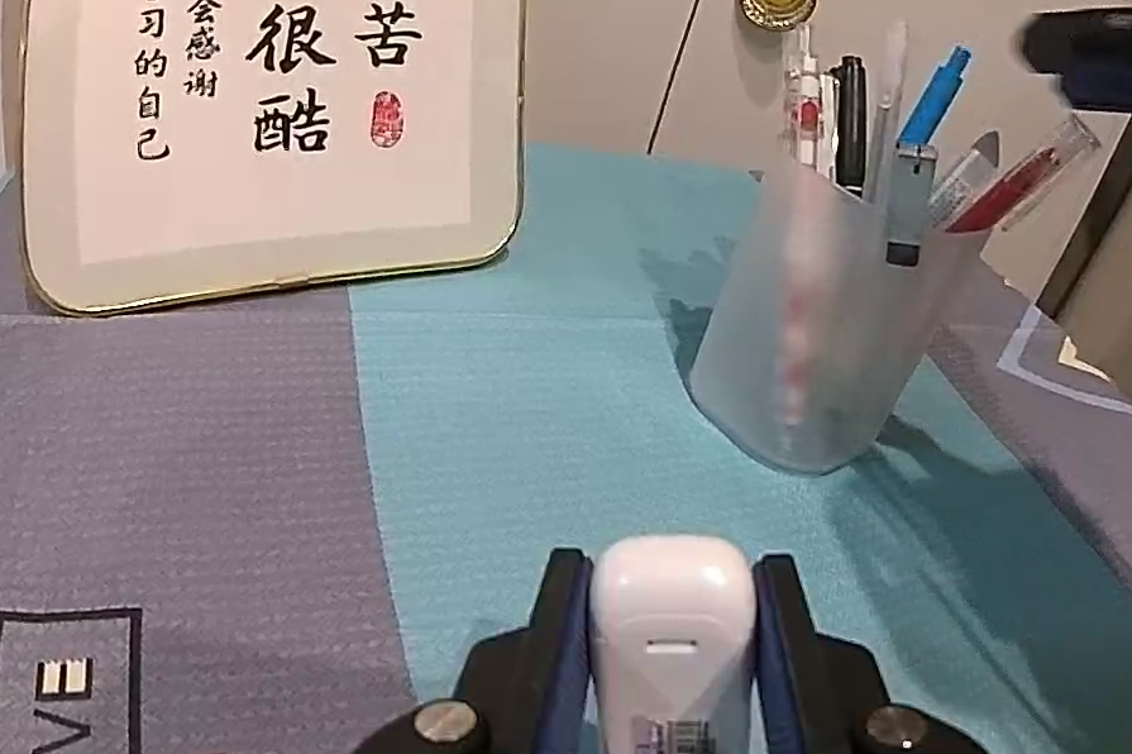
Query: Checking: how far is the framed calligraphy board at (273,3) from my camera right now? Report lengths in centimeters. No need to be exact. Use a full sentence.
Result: From the lens, the framed calligraphy board at (273,3) is about 22cm away.
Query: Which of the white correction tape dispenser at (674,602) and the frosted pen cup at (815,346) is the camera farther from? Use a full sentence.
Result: Of the white correction tape dispenser at (674,602) and the frosted pen cup at (815,346), the camera is farther from the frosted pen cup.
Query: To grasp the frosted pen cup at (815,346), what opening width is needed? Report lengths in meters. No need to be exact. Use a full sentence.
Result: The frosted pen cup at (815,346) is roughly 0.07m across.
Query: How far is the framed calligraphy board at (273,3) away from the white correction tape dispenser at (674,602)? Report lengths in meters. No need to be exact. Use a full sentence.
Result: The framed calligraphy board at (273,3) and the white correction tape dispenser at (674,602) are 0.24m apart.
